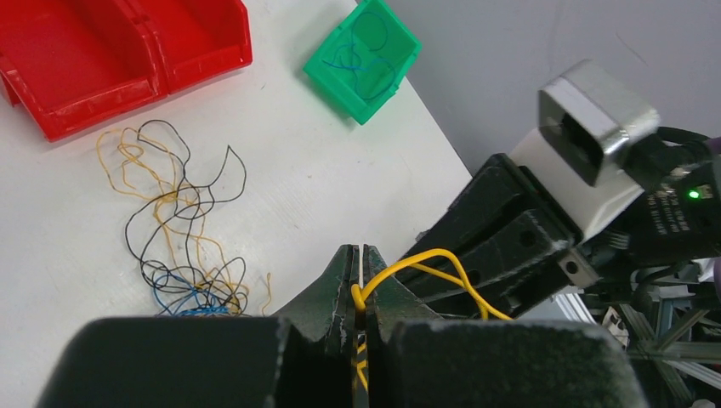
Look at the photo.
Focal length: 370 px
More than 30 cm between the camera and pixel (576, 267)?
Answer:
Nope.
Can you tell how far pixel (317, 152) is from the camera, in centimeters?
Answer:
52.2 cm.
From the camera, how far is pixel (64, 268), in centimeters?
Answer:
32.7 cm.
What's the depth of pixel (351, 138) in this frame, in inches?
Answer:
22.3 in.
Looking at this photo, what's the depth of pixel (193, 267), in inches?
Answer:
15.4 in.
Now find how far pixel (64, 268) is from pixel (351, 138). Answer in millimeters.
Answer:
380 mm.
